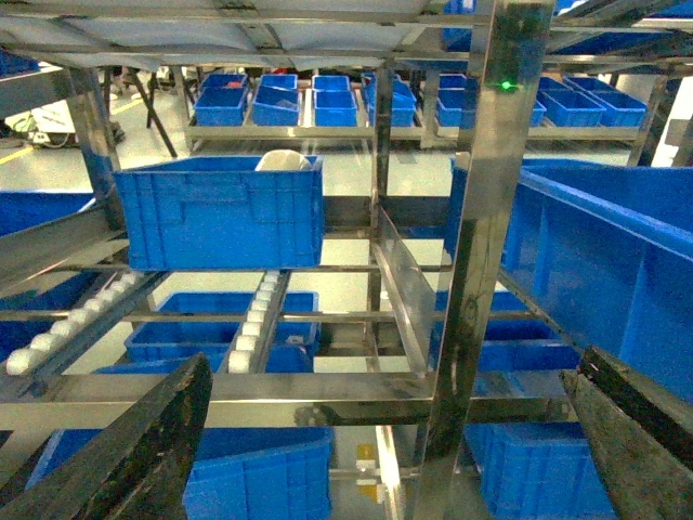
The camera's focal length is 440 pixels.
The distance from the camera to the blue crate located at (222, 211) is 69.6 cm.
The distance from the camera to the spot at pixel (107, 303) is 63.0 cm.
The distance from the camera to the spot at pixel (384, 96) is 97.7 cm.
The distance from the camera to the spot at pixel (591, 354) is 9.6 cm.
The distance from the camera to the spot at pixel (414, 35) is 60.4 cm.
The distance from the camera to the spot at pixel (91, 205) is 98.3 cm.
